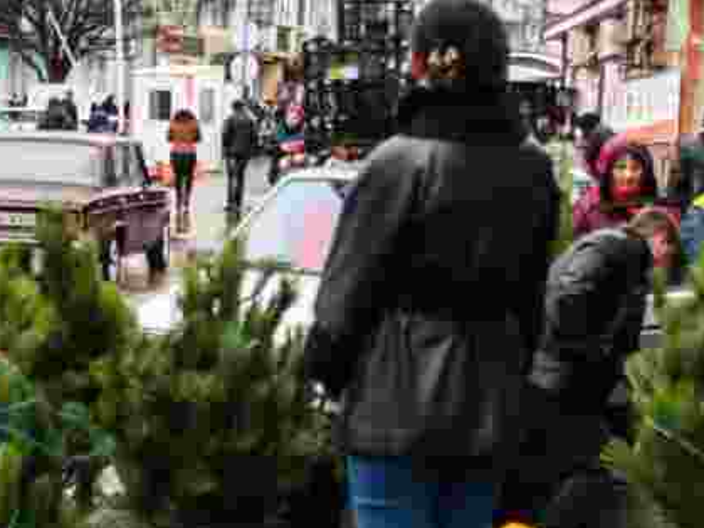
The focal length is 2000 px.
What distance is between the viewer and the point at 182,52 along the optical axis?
60.9m

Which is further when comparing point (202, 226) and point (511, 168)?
point (202, 226)

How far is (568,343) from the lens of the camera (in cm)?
784

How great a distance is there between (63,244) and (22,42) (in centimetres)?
6426

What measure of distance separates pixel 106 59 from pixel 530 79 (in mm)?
30693

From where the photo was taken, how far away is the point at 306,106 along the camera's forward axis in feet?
121

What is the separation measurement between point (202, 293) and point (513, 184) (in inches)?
112

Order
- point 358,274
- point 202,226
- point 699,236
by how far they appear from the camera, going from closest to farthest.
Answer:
1. point 358,274
2. point 699,236
3. point 202,226

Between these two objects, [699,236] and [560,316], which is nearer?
[560,316]

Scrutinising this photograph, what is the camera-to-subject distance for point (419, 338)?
4515mm

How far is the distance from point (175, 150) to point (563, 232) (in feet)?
76.6

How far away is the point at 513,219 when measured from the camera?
4.57 meters

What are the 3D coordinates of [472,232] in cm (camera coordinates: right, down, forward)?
(27, -7, 451)

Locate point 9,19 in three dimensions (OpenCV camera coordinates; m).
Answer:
(-11.62, -8.31, 70.22)

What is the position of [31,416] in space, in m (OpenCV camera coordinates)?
(-0.80, 0.38, 5.08)

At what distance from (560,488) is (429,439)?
3706mm

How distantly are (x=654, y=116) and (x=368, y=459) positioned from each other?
72.0 feet

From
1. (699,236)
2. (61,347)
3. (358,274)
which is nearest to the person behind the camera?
(358,274)

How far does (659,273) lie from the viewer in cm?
781

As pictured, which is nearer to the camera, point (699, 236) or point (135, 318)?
point (135, 318)

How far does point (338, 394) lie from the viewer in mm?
4731

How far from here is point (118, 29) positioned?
149 ft

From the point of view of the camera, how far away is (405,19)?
118 feet
